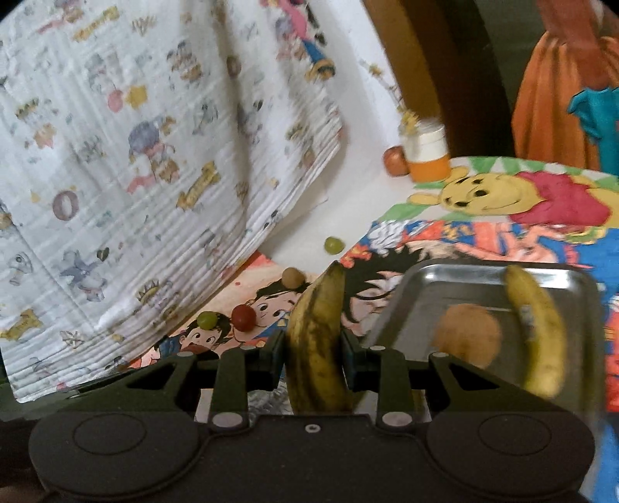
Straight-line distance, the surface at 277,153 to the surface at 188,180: 146 mm.
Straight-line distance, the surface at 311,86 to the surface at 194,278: 358 mm.
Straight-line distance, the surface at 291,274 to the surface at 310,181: 174 mm.
